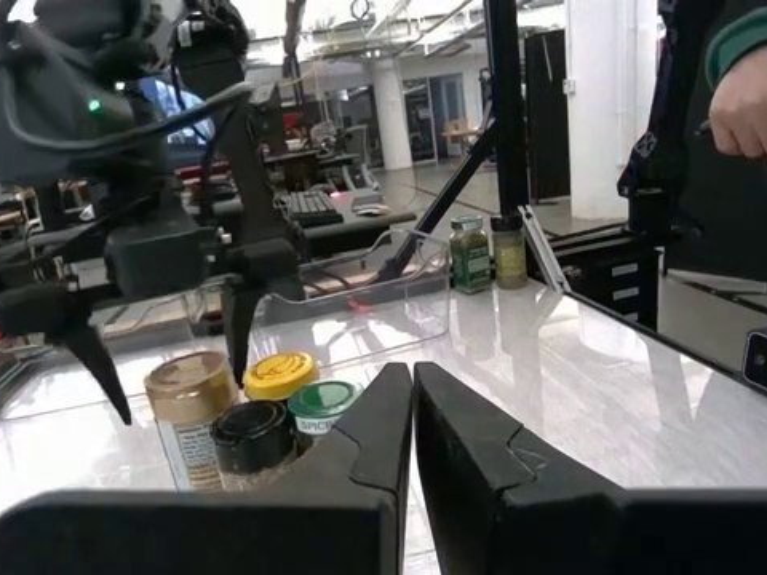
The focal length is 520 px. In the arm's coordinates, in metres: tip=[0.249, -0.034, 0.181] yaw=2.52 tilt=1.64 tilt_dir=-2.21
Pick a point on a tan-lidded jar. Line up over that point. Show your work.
Tan-lidded jar: pixel (189, 385)
Going straight down, the gripper lands: below the picture
Error right in the picture ~ -0.137 m
Error up in the picture ~ 0.205 m
Picture right, in the arm's axes = (cos(yaw), sin(yaw)) = (cos(2.52), sin(2.52)) = (-0.813, 0.582)
Picture up, in the arm's axes = (-sin(yaw), cos(yaw)) = (-0.582, -0.813)
Move = error right * picture right + error up * picture up = -0.137 * (-0.813, 0.582) + 0.205 * (-0.582, -0.813) = (-0.008, -0.246) m
New position = tip + move = (0.249, -0.034) + (-0.008, -0.246) = (0.241, -0.280) m
Length of the move = sqrt((-0.008)**2 + (-0.246)**2) = 0.246 m
Lined up before the move (within 0.02 m)? 0.246 >= 0.02, so no
